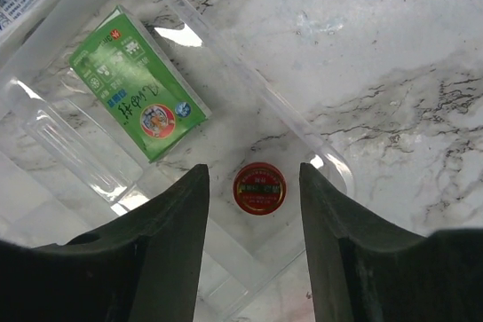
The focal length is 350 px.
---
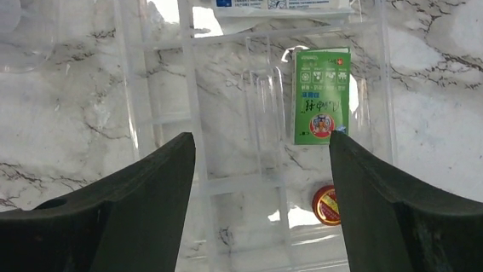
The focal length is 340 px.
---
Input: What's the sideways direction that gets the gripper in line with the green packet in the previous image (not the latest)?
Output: left
